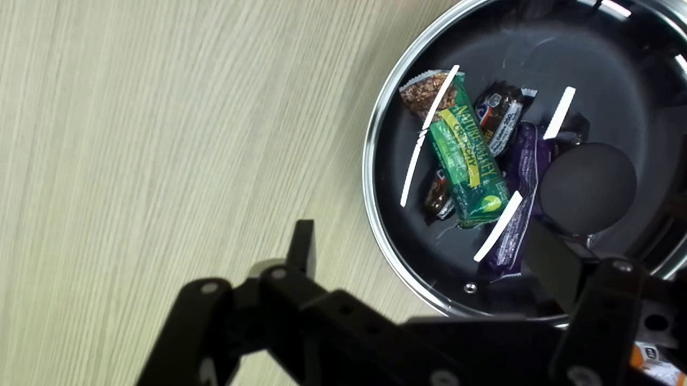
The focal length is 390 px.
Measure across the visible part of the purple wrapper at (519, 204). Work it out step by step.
Physical size: about 14.2 cm
Edge pixels: (502, 278), (538, 127)
Size in pixels = sqrt((538 - 502)^2 + (278 - 127)^2) = 155 px
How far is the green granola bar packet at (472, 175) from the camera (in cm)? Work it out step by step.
Physical size: about 9.8 cm
Edge pixels: (450, 106), (487, 222)
Size in pixels = sqrt((487 - 450)^2 + (222 - 106)^2) = 122 px
Depth = focal length * physical size / size in pixels = 390 * 9.8 / 122 = 31.3 cm
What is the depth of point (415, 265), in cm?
37.1
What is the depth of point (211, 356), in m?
0.089
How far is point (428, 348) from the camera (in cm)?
7.6
